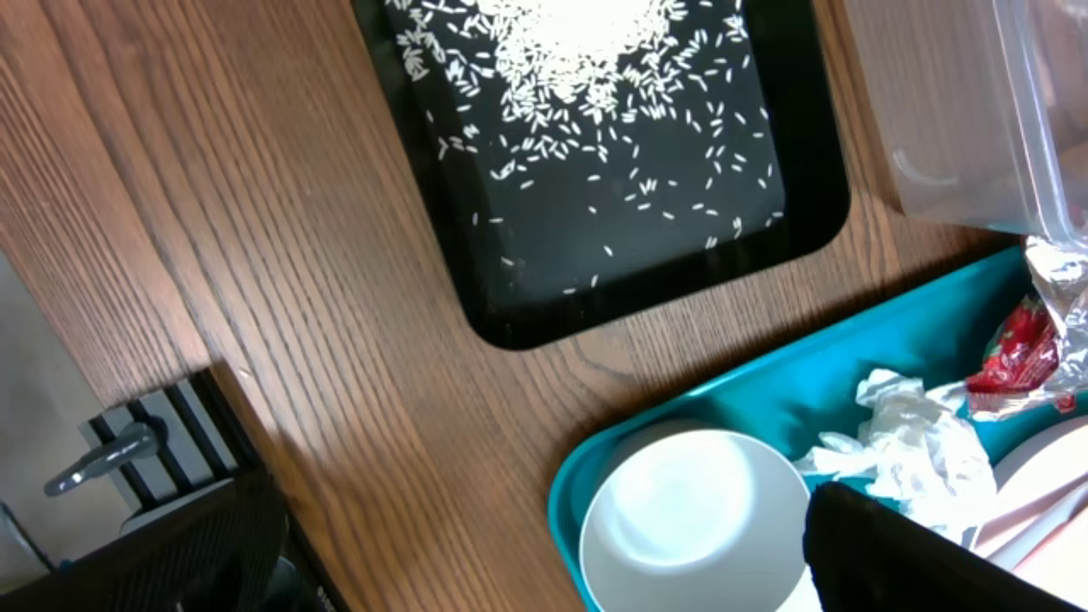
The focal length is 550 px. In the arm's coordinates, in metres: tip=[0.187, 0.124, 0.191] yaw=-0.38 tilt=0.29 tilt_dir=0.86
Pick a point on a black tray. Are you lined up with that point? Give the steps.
Black tray: at (527, 262)
Spot straight below the gripper: (507, 304)
Offset right in the image ≈ 0.011 m
Offset up in the image ≈ 0.022 m
Image right, in the arm's axes = (cos(yaw), sin(yaw)) = (cos(-0.38), sin(-0.38)) = (0.929, -0.371)
Image up, in the arm's axes = (-sin(yaw), cos(yaw)) = (0.371, 0.929)
Move = offset right × image right + offset up × image up = 0.011 × (0.929, -0.371) + 0.022 × (0.371, 0.929) = (0.018, 0.016) m
Goal = tip + move = (0.187, 0.124) + (0.018, 0.016) = (0.205, 0.140) m
Length of the move = √(0.018² + 0.016²) = 0.024 m
Lined up (within 0.02 m)? 0.024 ≥ 0.02, so no
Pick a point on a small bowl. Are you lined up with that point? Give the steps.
Small bowl: at (692, 529)
Spot straight below the gripper: (507, 304)
Offset right in the image ≈ 0.104 m
Offset up in the image ≈ -0.129 m
Image right, in the arm's axes = (cos(yaw), sin(yaw)) = (cos(-0.38), sin(-0.38)) = (0.929, -0.371)
Image up, in the arm's axes = (-sin(yaw), cos(yaw)) = (0.371, 0.929)
Move = offset right × image right + offset up × image up = 0.104 × (0.929, -0.371) + (-0.129) × (0.371, 0.929) = (0.049, -0.158) m
Goal = tip + move = (0.187, 0.124) + (0.049, -0.158) = (0.236, -0.034) m
Length of the move = √(0.049² + (-0.158)²) = 0.165 m
Lined up (within 0.02 m)? 0.165 ≥ 0.02, so no
